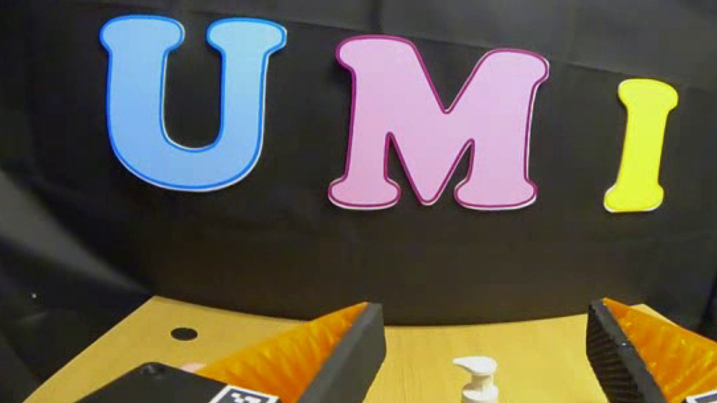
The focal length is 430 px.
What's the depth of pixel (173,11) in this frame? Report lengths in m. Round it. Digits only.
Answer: 0.63
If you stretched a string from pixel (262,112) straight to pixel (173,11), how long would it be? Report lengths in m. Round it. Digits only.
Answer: 0.27
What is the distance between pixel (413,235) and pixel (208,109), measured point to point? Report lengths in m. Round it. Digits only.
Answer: 0.43
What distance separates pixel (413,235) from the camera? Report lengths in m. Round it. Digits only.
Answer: 0.76
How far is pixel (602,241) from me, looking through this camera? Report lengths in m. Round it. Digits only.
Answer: 0.76
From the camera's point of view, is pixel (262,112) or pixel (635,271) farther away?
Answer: pixel (635,271)
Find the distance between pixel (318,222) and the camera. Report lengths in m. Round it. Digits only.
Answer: 0.75
